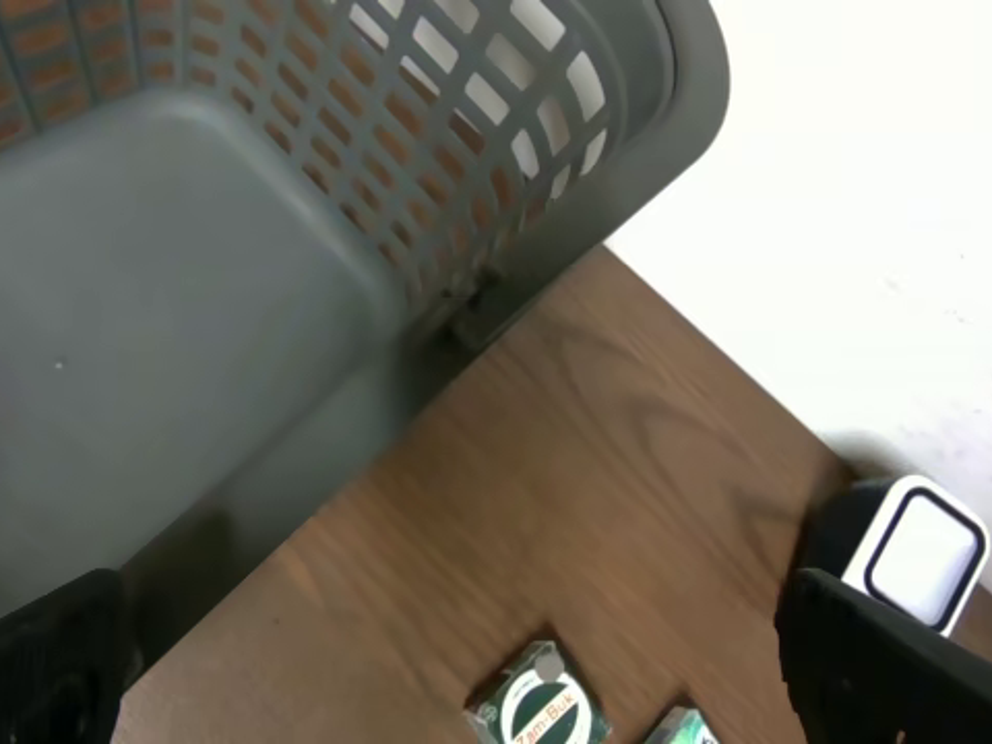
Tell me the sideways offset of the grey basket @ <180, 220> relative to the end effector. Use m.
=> left: 0.157
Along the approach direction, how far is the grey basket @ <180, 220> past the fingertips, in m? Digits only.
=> 0.320
